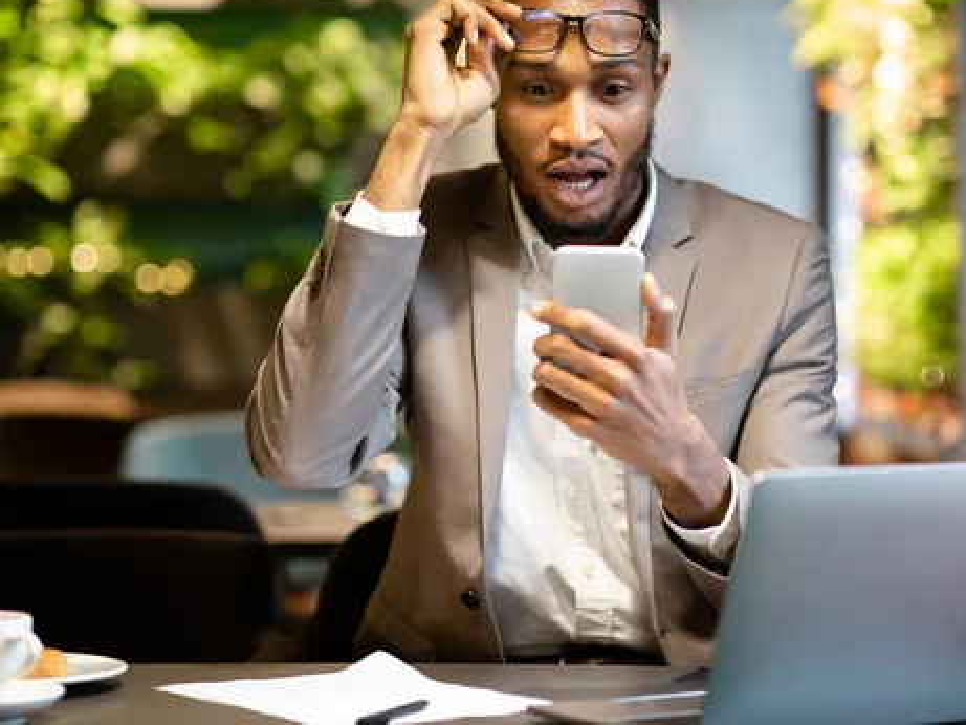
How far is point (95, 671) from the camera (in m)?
2.025
